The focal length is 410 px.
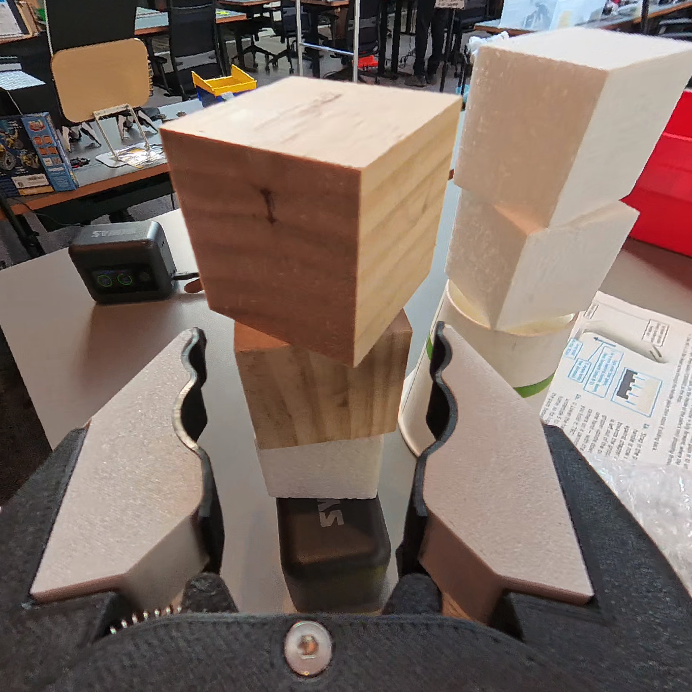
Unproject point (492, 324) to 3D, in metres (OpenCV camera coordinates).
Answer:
(0.065, -0.009, 0.189)

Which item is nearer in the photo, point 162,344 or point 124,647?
point 124,647

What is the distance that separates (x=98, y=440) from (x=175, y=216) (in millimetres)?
486

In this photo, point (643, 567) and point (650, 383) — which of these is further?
point (650, 383)

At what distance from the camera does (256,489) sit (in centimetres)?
24.5

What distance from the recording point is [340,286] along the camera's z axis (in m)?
0.089

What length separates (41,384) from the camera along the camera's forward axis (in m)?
0.302

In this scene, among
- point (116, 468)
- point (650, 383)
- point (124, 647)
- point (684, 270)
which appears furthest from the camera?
point (684, 270)

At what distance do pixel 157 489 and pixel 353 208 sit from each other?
2.48 inches

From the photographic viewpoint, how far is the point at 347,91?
103mm

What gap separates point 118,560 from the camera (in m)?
0.060

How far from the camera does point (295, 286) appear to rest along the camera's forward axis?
0.096 metres

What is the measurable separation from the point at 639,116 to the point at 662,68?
0.042 feet

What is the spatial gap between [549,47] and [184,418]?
16.1 centimetres

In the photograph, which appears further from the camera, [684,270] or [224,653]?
[684,270]

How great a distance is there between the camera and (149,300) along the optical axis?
1.239 ft

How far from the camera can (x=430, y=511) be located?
0.231 feet

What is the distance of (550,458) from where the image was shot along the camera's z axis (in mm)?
83

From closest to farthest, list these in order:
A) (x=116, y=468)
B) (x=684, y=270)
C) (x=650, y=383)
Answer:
1. (x=116, y=468)
2. (x=650, y=383)
3. (x=684, y=270)

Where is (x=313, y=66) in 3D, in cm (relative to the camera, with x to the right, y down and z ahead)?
(-39.5, -314.0, 478.6)

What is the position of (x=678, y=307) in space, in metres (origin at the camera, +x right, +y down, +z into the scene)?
(0.288, -0.031, 0.380)
